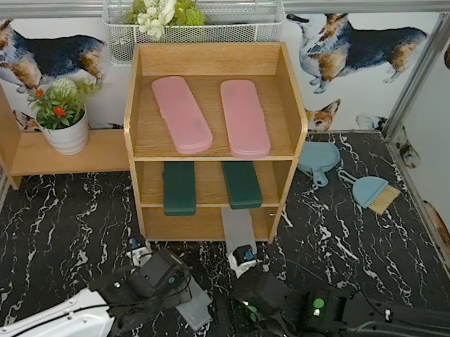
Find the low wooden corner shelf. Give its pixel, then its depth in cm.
(23, 153), 111.7 cm
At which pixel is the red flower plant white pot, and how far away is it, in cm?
(62, 113), 99.5 cm
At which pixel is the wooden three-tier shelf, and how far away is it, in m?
(280, 101), 0.862 m
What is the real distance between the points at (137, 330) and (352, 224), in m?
0.596
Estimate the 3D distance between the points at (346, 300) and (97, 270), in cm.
58.8
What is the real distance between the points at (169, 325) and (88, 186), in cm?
45.3
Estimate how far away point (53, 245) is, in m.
1.007
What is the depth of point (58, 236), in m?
1.024
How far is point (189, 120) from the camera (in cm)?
80.1
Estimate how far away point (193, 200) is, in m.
0.867
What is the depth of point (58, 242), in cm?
101.5
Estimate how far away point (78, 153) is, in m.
1.102
